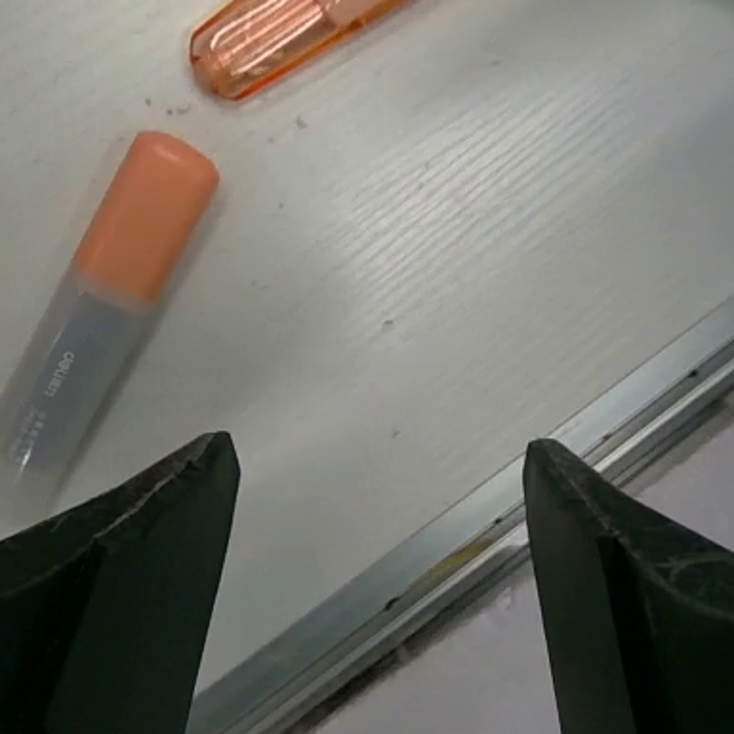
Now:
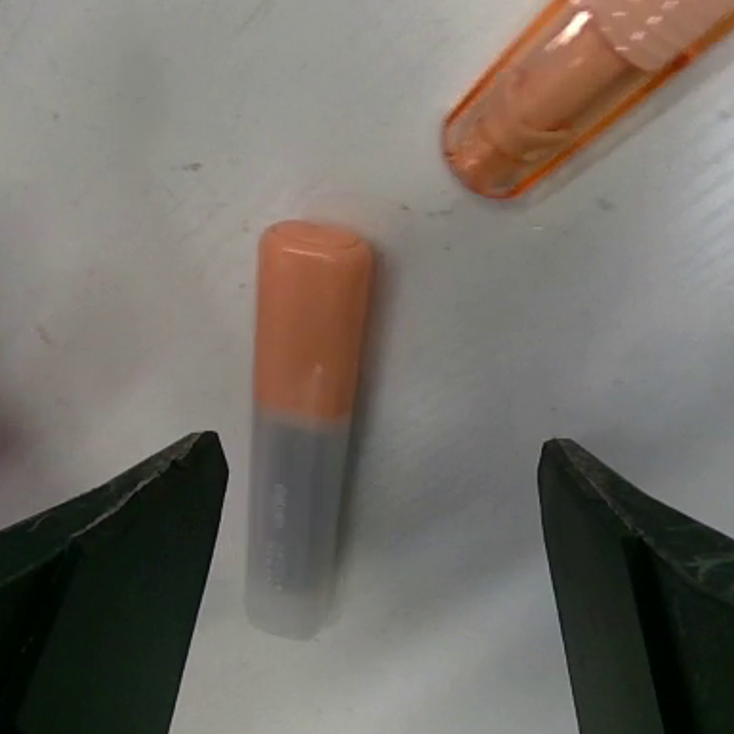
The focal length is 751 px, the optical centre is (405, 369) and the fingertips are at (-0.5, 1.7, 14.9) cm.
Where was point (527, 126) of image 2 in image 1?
[257, 46]
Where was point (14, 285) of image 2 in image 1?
out of view
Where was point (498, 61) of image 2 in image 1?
out of view
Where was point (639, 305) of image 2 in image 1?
[321, 202]
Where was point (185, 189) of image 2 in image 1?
out of view
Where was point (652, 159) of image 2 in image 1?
[335, 94]
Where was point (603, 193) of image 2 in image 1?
[299, 113]
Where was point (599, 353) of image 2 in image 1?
[293, 240]
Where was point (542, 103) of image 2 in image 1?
[271, 33]
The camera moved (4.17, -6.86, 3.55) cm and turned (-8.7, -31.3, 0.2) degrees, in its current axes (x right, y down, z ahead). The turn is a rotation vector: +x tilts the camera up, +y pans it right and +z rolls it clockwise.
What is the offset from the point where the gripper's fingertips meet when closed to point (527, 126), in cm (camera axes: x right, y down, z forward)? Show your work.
Match in image 1: (257, 46)
Lens distortion: small
With the camera's turn undone = (257, 46) rotated by (8.7, 31.3, -0.2) degrees = (685, -121)
Parallax in y = -121 - 126 = -247 px
Pixels from centre = -121 - 369 = -490 px
Depth = (focal length × move down - pixels from centre × move ahead) / parallax = (751 × (-6.86) - (-490) × 3.55) / (-247) = (-5151.86 - (-1739.5)) / (-247) = -3412.36 / (-247) = 13.8 cm
Right of the camera = (x - centre x) × depth / focal length = (527 - 405) × 13.8 / 751 = 2.2 cm
Down from the camera = (y - centre y) × depth / focal length = (126 - 369) × 13.8 / 751 = -4.5 cm
Offset = (right, down, depth) - fingertips = (2.2, -4.5, 13.8) - (-0.5, 1.7, 14.9) = (2.7, -6.2, -1.1) cm
Between the fingers? no
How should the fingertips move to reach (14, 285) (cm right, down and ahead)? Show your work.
Match in image 1: out of view, so can't triangulate
Depth ≈ 19.2 cm
Right of the camera = (x - centre x) × depth / focal length = (14 - 405) × 19.2 / 751 = -10.0 cm
Down from the camera = (y - centre y) × depth / focal length = (285 - 369) × 19.2 / 751 = -2.1 cm
Offset = (right, down, depth) - fingertips = (-10.0, -2.1, 19.2) - (-0.5, 1.7, 14.9) = (-9.5, -3.8, 4.3) cm
Between the fingers? no
